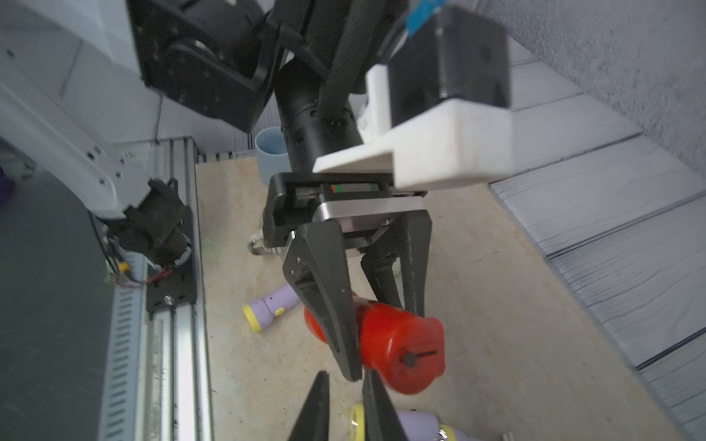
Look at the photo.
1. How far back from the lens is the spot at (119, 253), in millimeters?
Roughly 429 mm from the viewpoint.
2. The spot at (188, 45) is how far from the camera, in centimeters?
It's 14.2 cm away.
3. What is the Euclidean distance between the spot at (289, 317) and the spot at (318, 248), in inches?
Just about 13.1 in.
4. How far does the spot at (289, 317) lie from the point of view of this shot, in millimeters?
The spot at (289, 317) sits about 420 mm away.
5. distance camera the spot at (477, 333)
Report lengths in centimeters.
Roughly 44.4 cm.
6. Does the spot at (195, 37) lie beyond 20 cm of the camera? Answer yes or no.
no
